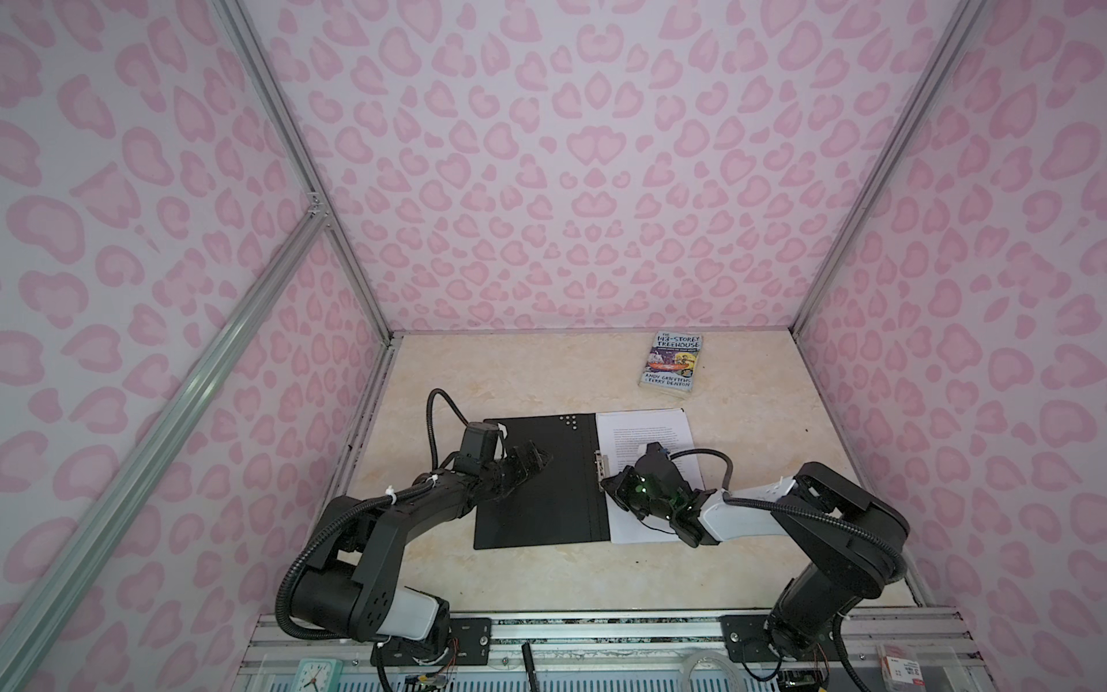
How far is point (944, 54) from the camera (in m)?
0.74
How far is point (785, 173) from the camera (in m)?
0.93
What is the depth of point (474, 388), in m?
1.11
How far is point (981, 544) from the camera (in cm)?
73.6
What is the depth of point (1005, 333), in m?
0.68
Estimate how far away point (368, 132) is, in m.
0.86
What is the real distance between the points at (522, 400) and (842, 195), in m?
0.88
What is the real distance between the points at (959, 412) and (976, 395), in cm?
4.8
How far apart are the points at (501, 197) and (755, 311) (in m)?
0.76
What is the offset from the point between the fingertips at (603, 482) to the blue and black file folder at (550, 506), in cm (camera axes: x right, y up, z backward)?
-11.1, -4.7, 1.1
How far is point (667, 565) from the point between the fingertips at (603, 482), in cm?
19.9
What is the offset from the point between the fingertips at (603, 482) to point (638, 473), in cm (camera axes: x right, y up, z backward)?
4.4, 6.7, 19.0
